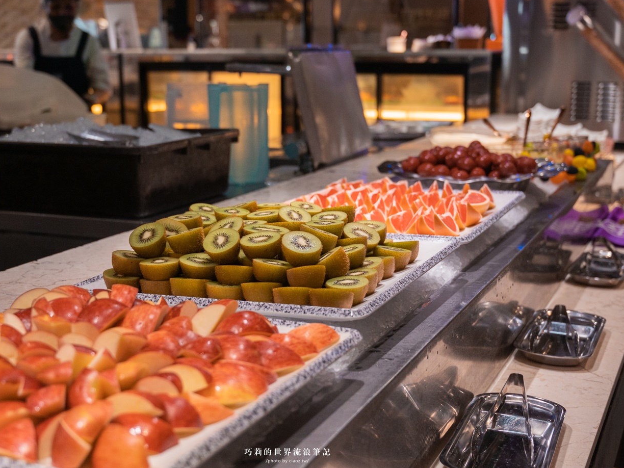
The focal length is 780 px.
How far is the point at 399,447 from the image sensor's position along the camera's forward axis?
1132 mm

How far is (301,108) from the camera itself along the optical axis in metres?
2.73

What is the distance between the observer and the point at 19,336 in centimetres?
90

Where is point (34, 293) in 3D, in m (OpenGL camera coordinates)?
(-0.38, -0.08, -1.05)

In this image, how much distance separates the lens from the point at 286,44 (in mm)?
8633

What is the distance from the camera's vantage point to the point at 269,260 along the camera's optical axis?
1.19 metres

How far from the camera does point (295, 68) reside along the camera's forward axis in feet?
8.91

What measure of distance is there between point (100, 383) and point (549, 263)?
1.74 meters

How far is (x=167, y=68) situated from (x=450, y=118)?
2348mm

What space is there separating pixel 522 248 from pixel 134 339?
1229 millimetres

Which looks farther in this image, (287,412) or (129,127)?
(129,127)

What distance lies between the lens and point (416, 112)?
5587 mm

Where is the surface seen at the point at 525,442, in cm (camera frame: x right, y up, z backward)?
(35, -34, -130)

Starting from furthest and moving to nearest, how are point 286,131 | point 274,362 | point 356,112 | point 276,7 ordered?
point 276,7
point 286,131
point 356,112
point 274,362

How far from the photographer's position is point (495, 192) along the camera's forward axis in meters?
2.10

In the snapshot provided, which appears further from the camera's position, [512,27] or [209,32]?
[209,32]

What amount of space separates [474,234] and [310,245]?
0.56 meters

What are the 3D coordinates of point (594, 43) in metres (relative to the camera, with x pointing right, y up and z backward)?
(1.57, 1.06, -4.35)

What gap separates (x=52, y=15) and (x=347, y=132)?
8.61ft

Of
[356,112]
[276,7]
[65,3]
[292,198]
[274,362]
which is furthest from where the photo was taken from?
[276,7]

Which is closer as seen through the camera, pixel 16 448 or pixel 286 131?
pixel 16 448

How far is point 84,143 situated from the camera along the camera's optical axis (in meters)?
2.06

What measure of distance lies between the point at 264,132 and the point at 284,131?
343 cm
